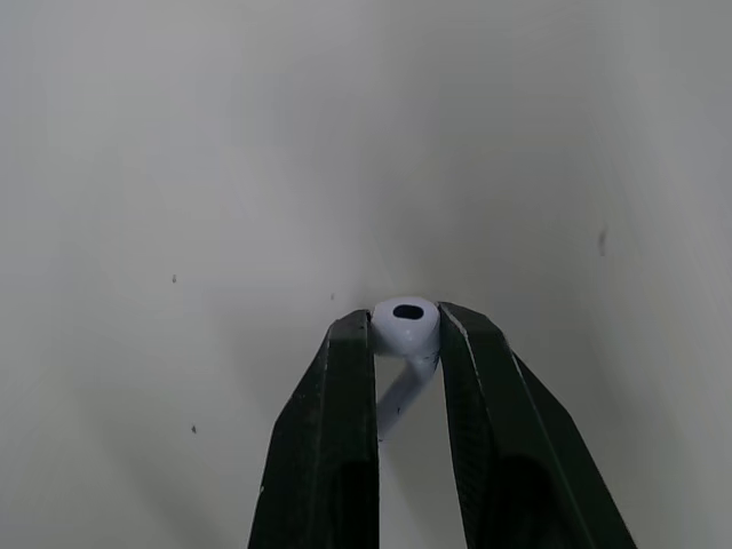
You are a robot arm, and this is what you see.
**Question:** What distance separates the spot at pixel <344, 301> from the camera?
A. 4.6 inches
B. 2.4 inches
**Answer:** A.

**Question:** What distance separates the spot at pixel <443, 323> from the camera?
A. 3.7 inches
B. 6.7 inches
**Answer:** A.

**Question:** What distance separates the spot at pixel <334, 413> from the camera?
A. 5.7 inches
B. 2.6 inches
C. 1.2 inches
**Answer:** B.

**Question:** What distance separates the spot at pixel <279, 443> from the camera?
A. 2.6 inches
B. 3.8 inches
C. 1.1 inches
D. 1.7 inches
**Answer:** A.

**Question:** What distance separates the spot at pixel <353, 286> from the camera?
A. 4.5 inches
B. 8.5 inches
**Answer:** A.

